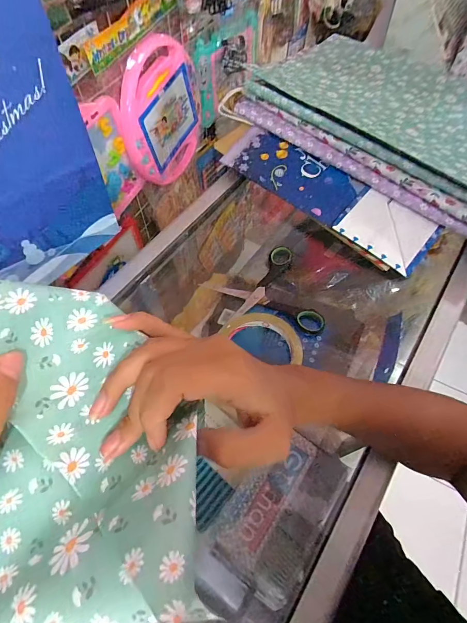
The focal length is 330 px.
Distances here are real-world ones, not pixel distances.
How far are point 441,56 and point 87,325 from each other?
0.768 metres

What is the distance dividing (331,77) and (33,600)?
2.437 ft

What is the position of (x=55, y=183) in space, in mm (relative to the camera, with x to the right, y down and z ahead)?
(-220, -158, 407)

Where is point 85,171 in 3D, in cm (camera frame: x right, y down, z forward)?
(-18.9, -17.9, 42.2)

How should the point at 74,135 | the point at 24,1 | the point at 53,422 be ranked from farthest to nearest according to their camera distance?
the point at 74,135, the point at 24,1, the point at 53,422

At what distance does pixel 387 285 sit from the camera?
53.1 centimetres

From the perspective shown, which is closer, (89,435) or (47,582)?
(47,582)

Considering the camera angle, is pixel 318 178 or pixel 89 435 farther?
pixel 318 178

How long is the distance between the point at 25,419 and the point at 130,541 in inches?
3.46

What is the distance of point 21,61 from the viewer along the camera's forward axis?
320 millimetres

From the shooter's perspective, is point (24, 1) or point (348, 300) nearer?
point (24, 1)

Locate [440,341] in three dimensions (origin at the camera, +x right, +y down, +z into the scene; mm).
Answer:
(242, 35, 387)

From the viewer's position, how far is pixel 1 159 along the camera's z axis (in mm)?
352

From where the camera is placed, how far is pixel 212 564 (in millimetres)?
387

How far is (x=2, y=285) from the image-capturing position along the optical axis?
0.172m

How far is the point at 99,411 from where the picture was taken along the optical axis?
18.1 centimetres

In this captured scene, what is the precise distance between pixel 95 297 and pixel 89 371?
50 mm

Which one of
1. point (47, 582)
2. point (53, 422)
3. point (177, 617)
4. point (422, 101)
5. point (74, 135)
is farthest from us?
point (422, 101)

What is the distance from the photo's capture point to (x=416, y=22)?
0.601 metres

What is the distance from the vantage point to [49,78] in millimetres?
340

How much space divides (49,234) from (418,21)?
0.733 m

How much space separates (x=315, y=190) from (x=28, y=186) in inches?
14.57

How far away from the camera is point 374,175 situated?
1.504 ft
